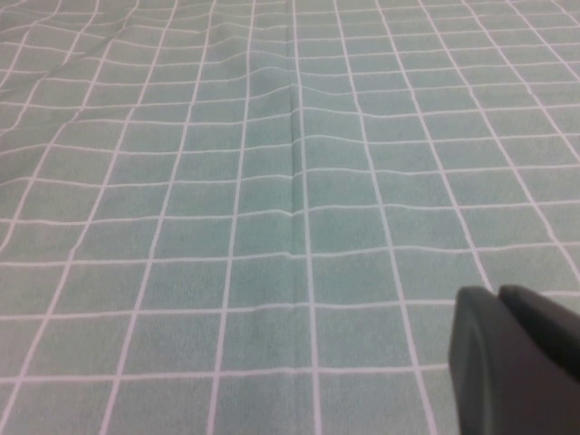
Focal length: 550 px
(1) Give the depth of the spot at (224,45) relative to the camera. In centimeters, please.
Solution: About 53.7 centimeters from the camera.
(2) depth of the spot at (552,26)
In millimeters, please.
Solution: It's about 528 millimeters away.
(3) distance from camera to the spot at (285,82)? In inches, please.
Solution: The camera is 18.6 inches from the spot at (285,82).
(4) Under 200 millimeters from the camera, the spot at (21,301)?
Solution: no
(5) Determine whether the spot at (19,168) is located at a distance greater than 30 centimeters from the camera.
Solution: yes
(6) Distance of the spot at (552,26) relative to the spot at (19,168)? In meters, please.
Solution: It comes to 0.489 meters.
